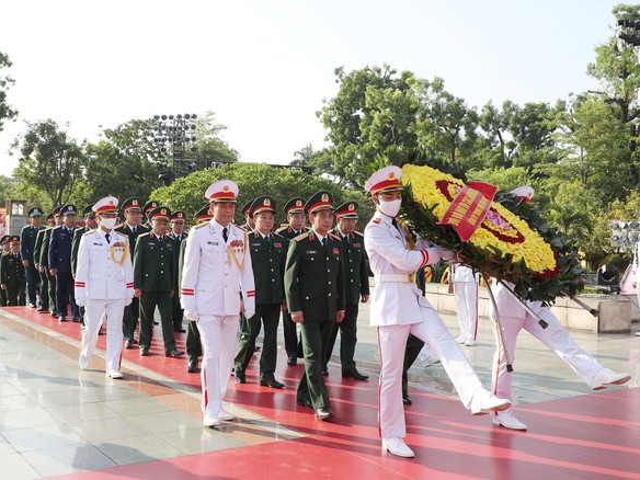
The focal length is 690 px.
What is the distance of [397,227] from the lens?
514 centimetres

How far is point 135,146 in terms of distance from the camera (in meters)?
41.2

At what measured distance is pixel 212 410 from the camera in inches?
221

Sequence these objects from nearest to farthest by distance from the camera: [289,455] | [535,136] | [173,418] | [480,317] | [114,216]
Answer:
[289,455], [173,418], [114,216], [480,317], [535,136]

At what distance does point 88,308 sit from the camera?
25.3 feet

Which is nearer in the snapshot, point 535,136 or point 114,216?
point 114,216

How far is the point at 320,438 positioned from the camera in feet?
17.4

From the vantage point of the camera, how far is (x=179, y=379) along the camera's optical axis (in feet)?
24.7

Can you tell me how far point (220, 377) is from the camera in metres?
5.82

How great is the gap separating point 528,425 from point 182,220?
6.26 meters

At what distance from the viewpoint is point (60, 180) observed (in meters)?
39.9

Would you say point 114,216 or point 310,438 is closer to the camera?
point 310,438

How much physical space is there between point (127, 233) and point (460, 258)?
6661mm

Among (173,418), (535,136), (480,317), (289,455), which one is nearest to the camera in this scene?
(289,455)

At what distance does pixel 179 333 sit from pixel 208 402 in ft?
18.3

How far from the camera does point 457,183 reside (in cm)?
518

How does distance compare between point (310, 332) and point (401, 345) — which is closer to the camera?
point (401, 345)

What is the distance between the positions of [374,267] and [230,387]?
2799mm

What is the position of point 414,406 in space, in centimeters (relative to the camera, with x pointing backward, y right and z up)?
(-637, 87, -153)

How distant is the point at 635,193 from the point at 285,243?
29.8m

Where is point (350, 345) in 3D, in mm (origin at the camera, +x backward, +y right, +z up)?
(-7737, 336, -1180)

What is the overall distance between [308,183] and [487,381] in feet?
73.5

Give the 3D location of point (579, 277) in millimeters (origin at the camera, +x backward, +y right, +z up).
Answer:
(-5046, 1889, -276)
